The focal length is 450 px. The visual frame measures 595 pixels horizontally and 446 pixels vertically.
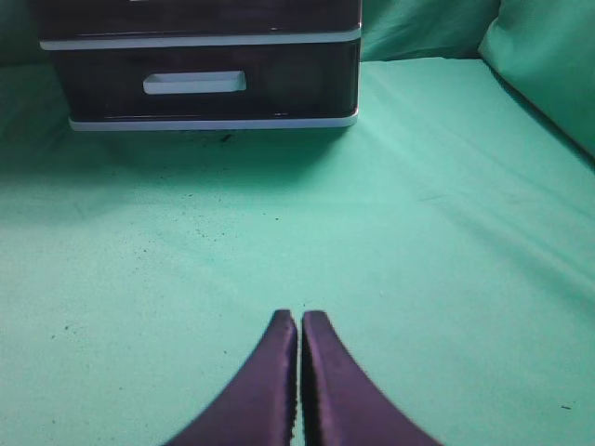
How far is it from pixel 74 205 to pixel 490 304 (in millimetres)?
346

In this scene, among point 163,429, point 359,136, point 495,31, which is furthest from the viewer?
point 495,31

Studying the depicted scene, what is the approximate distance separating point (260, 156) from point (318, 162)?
5.9 centimetres

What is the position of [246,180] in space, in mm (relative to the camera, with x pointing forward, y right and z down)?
(420, -49, -23)

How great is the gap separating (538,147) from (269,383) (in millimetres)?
428

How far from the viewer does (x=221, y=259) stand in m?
0.34

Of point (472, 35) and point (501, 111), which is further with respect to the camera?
point (472, 35)

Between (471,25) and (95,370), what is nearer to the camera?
(95,370)

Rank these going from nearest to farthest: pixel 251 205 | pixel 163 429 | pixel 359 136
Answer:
1. pixel 163 429
2. pixel 251 205
3. pixel 359 136

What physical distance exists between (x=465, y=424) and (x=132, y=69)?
434 millimetres

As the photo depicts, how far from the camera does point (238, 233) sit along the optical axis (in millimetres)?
360

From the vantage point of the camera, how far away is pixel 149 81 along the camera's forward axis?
1.505 feet

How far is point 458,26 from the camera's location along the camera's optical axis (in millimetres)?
614

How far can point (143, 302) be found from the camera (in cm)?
31.0

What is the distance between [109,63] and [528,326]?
17.59 inches

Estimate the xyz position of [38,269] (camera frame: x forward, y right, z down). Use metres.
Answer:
(0.343, -0.194, 0.048)

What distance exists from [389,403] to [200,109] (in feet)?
1.49

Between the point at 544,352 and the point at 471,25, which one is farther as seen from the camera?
the point at 471,25

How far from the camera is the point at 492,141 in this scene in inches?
17.52

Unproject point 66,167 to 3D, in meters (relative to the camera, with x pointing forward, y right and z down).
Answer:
(0.460, -0.233, -0.038)

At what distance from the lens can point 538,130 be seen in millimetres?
455

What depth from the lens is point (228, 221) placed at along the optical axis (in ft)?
1.23

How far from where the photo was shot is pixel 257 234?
0.36 m
